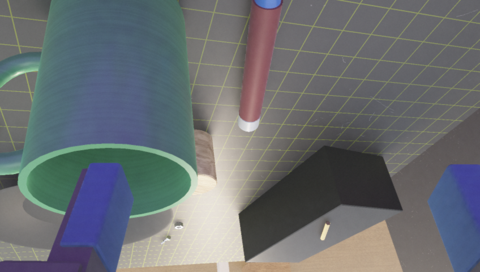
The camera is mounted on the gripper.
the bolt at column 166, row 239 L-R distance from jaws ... left: 0.117 m
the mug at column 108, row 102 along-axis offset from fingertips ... 0.036 m
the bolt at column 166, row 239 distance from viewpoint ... 0.534 m
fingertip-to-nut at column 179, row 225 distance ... 0.395 m
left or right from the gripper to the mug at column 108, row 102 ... left
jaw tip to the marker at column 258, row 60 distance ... 0.130 m
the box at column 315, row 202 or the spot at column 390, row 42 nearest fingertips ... the spot at column 390, row 42
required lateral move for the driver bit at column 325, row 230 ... right
